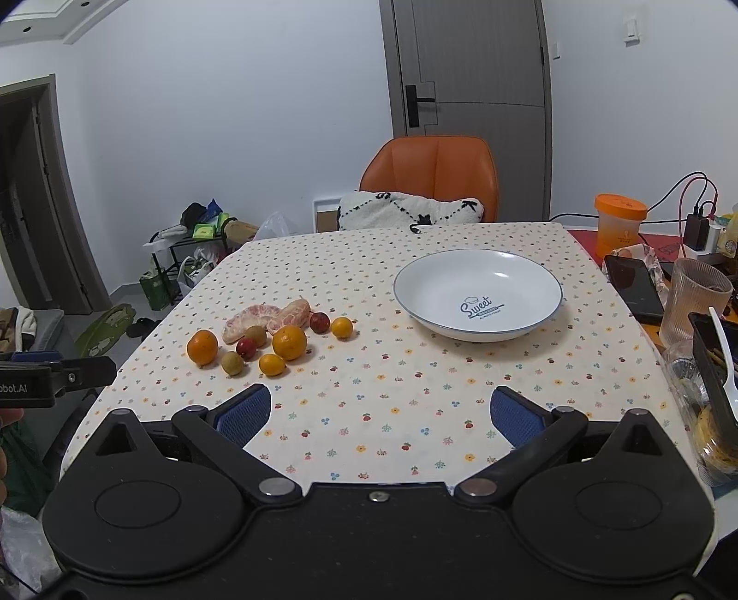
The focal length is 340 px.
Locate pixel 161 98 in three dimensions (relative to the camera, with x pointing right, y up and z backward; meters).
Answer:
(-1.394, 1.328, -1.578)

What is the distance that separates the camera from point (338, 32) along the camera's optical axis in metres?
1.402

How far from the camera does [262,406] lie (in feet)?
0.401

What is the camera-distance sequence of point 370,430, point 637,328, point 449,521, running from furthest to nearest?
point 637,328 → point 370,430 → point 449,521

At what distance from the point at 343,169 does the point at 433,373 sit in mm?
1718

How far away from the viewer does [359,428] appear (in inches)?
11.31

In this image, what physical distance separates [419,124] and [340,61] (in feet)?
1.831

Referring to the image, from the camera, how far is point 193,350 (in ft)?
1.191

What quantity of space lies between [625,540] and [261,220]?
2.182m

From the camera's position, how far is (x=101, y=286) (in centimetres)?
212.3

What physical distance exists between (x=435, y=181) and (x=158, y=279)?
1.940 meters

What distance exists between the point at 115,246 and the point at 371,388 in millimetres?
2858

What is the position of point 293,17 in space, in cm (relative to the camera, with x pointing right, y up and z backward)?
(-47.2, 158.2, -135.2)

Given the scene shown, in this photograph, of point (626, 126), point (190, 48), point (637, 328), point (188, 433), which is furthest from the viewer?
point (190, 48)

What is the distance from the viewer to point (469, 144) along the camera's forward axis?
1.004m

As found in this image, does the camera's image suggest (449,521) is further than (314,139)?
No

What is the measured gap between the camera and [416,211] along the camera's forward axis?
103.3 centimetres

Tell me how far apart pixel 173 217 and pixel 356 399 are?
230.8 centimetres

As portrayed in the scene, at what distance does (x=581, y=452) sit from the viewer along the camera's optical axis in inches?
2.96

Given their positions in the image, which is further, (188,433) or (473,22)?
(473,22)

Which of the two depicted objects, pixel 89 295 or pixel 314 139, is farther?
pixel 89 295

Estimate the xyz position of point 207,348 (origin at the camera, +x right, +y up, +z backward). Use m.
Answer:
(-0.202, -0.050, -0.369)

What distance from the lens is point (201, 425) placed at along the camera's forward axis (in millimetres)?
76
